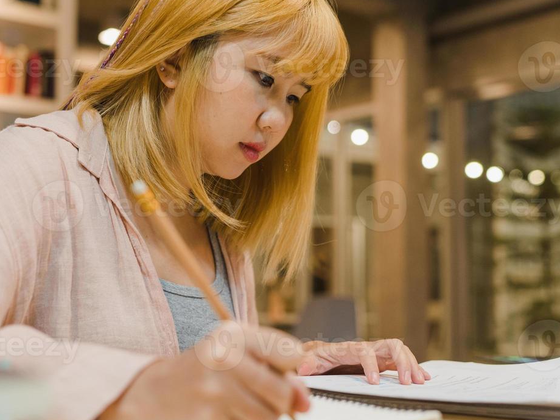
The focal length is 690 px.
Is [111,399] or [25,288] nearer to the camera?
[111,399]

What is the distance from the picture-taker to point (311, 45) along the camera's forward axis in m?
1.15

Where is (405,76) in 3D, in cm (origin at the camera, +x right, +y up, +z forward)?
(91, 97, 510)

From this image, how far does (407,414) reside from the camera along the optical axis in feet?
2.00

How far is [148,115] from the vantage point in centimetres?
112

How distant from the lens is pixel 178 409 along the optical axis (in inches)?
20.4

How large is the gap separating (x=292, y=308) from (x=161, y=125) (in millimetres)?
5106

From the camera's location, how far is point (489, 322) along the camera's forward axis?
519cm

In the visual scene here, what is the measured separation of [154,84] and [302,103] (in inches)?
12.5

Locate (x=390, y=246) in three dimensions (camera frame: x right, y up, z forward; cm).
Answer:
(80, -27, 505)

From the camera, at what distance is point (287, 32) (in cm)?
113

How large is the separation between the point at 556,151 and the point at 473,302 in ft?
4.15

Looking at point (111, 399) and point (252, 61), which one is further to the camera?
point (252, 61)

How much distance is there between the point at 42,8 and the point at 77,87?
216cm

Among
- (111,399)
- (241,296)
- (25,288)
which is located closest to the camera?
(111,399)

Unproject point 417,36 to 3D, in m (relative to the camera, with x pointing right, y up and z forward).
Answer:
(1.03, 1.30, 5.26)

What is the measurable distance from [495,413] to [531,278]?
179 inches

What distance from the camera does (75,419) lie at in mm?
531

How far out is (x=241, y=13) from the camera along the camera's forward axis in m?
1.09

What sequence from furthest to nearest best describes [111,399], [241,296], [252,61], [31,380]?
[241,296] > [252,61] > [111,399] > [31,380]

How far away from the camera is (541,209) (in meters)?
4.88

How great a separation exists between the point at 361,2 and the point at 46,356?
468 centimetres

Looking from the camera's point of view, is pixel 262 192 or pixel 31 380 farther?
pixel 262 192
